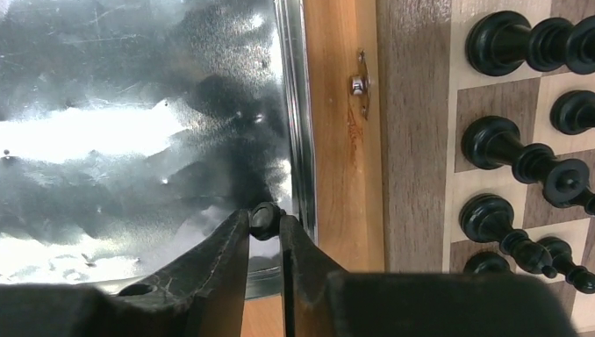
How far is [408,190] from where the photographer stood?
141 millimetres

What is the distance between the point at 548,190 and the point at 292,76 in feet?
0.284

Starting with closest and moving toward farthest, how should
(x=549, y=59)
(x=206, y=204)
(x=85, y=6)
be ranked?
(x=549, y=59) < (x=85, y=6) < (x=206, y=204)

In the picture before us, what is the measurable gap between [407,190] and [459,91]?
0.039 meters

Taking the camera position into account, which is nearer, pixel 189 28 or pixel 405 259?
pixel 189 28

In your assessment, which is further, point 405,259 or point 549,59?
point 405,259

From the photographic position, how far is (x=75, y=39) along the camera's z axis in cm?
12.2

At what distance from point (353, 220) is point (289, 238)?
65 mm

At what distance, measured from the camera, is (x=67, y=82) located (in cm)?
12.6

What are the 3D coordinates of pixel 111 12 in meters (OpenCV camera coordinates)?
(-0.061, -0.051, 0.121)

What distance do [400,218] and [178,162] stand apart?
0.087 metres

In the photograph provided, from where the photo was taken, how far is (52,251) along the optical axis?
14.9cm

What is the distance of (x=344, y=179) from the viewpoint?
16.2 centimetres

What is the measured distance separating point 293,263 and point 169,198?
2.98 inches

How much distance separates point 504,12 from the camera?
117 millimetres

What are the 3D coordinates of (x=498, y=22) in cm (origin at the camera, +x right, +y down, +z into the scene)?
(6.0, -4.4, 11.6)

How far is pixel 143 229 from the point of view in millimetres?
151

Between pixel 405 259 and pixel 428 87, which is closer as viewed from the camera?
pixel 428 87

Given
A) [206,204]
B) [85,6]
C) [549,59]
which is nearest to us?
[549,59]

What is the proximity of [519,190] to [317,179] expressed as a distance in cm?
7.8

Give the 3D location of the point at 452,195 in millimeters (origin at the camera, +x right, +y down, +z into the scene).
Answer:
(58, 10, 145)

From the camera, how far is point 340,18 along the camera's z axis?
138 mm

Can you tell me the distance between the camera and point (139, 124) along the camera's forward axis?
13.5cm
